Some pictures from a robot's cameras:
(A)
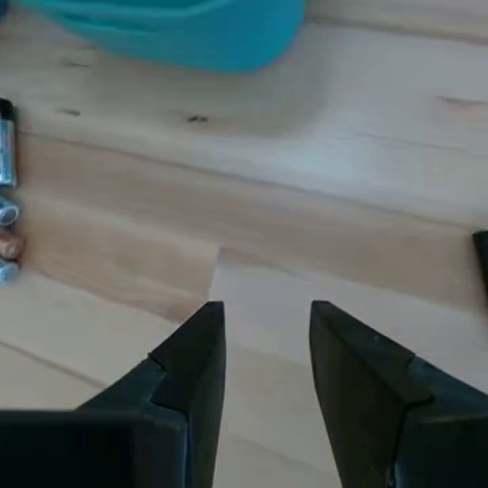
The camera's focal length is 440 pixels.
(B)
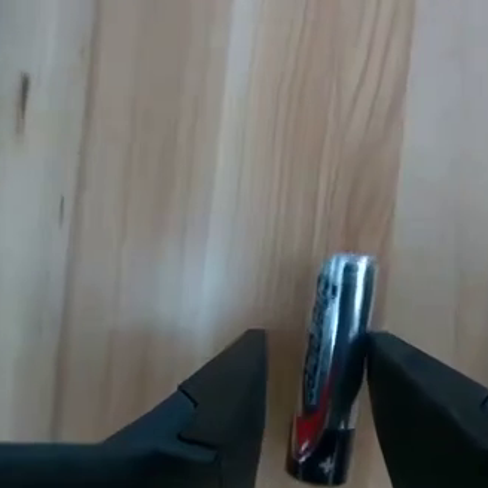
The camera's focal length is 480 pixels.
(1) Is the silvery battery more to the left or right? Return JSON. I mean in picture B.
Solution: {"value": "right"}
